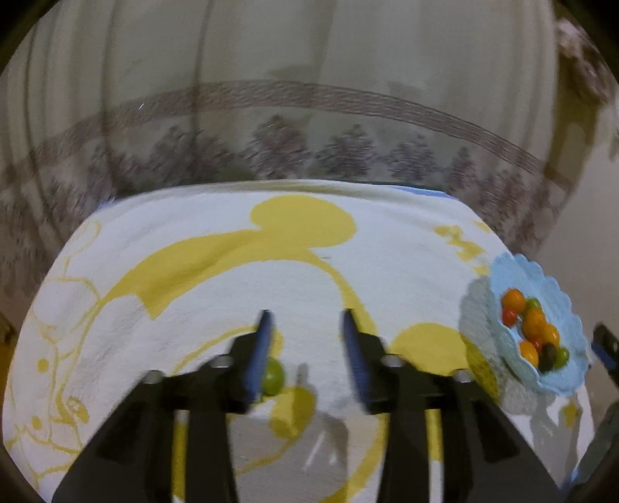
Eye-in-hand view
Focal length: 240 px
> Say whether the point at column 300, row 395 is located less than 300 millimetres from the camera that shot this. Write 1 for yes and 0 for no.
1
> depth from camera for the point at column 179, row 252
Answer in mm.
258 millimetres from the camera.
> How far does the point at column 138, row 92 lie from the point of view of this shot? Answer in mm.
I'd estimate 269 millimetres.
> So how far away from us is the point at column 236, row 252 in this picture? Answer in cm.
Somewhere near 27.5 centimetres.
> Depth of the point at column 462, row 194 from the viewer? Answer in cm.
I'd say 54.0 centimetres.
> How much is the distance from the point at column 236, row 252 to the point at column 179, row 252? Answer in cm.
Roughly 7.2 centimetres.
